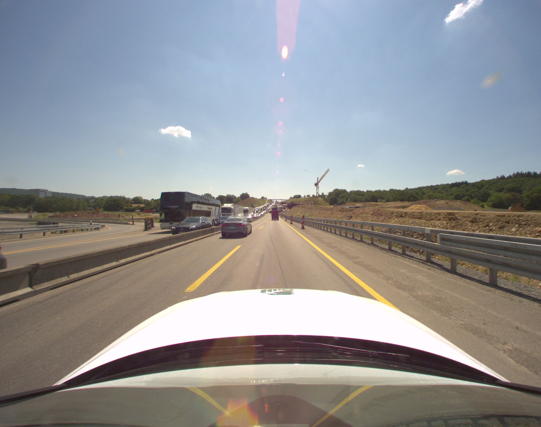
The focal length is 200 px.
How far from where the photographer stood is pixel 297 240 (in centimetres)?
1203

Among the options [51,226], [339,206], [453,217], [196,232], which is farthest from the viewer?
[339,206]

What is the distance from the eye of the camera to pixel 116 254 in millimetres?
6104

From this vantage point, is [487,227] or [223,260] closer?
[223,260]

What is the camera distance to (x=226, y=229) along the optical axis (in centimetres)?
1283

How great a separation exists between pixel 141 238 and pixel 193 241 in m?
5.48

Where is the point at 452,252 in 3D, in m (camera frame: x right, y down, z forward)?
(4.82, 1.08, 5.47)

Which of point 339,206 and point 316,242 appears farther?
point 339,206

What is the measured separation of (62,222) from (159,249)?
182 ft

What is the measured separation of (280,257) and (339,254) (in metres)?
2.26

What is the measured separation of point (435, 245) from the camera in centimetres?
602

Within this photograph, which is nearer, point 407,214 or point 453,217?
point 453,217

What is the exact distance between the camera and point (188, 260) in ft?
22.5

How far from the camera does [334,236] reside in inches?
592

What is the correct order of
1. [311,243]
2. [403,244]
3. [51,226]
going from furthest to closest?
[51,226]
[311,243]
[403,244]

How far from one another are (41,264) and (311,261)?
21.1ft

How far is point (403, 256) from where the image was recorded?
25.2ft

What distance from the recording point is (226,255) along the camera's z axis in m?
7.69

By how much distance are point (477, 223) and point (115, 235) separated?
26398 mm

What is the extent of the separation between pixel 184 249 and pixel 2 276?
5.83 meters

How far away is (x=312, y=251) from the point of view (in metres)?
8.44

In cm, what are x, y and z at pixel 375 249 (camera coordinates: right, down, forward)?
(461, 166, 923)

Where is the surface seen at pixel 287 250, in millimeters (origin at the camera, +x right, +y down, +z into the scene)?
(551, 1604, 8678)
